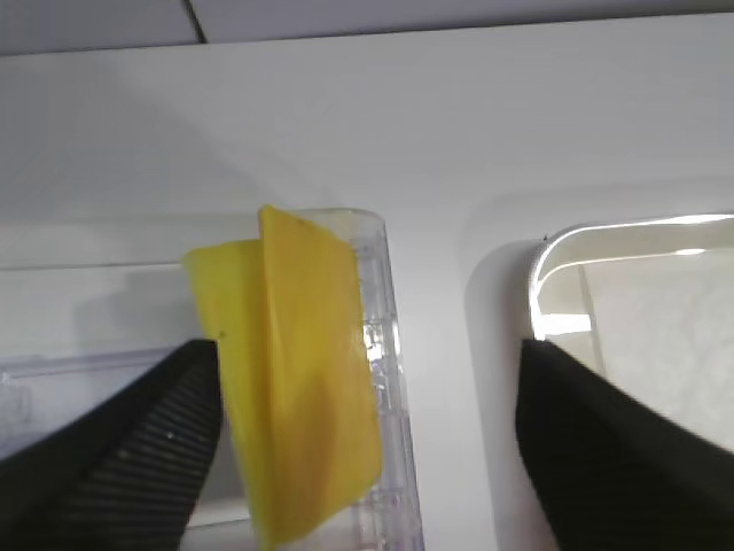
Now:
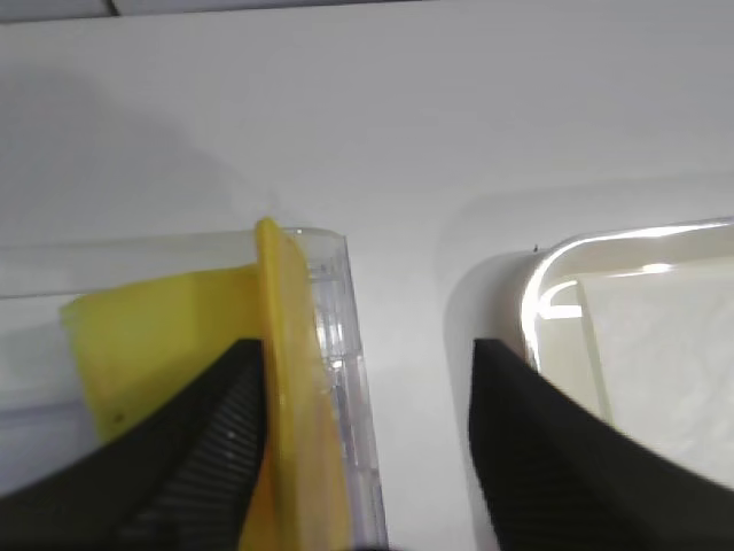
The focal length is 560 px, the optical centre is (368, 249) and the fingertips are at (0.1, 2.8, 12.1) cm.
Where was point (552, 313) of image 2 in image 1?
[554, 291]
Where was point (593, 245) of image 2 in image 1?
[590, 233]
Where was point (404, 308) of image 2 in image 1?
[431, 284]
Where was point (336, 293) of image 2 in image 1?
[375, 269]
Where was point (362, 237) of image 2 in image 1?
[399, 222]
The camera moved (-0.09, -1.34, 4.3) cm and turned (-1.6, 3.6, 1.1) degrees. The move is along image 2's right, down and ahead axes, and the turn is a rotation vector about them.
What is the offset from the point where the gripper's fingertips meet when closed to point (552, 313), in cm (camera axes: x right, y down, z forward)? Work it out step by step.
Match in image 1: (554, 291)
Lens distortion: small
Without the rotation = (554, 291) rotated by (1.6, -3.6, -1.1) degrees = (516, 271)
Shift in y = 271 - 313 = -42 px
Pixels from centre = 271 - 249 = 22 px
Depth = (focal length × move down - pixels from centre × move ahead) / shift = (560 × (-1.34) - 22 × 4.3) / (-42) = (-750.4 - 94.6) / (-42) = -845 / (-42) = 20.1 cm
Right of the camera = (x - centre x) × depth / focal length = (552 - 368) × 20.1 / 560 = 6.6 cm
Down from the camera = (y - centre y) × depth / focal length = (313 - 249) × 20.1 / 560 = 2.3 cm
From the fingertips = (right, down, depth) - fingertips = (6.6, 2.3, 20.1) - (0.1, 2.8, 12.1) = (6.5, -0.5, 8.0) cm
If I closed now, would that point be between the fingertips? no
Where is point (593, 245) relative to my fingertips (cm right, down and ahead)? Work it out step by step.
Match in image 1: (590, 233)
Lens distortion: small
Without the rotation = (590, 233) rotated by (1.6, -3.6, -1.1) degrees = (550, 214)
Shift in x = 550 - 593 = -43 px
Pixels from centre = 550 - 368 = 182 px
Depth = (focal length × move right - pixels from centre × move ahead) / shift = (560 × (-0.09) - 182 × 4.3) / (-43) = (-50.4 - 782.6) / (-43) = -833 / (-43) = 19.4 cm
Right of the camera = (x - centre x) × depth / focal length = (593 - 368) × 19.4 / 560 = 7.8 cm
Down from the camera = (y - centre y) × depth / focal length = (245 - 249) × 19.4 / 560 = -0.1 cm
From the fingertips = (right, down, depth) - fingertips = (7.8, -0.1, 19.4) - (0.1, 2.8, 12.1) = (7.7, -2.9, 7.3) cm
If I closed now, would that point be between the fingertips? no
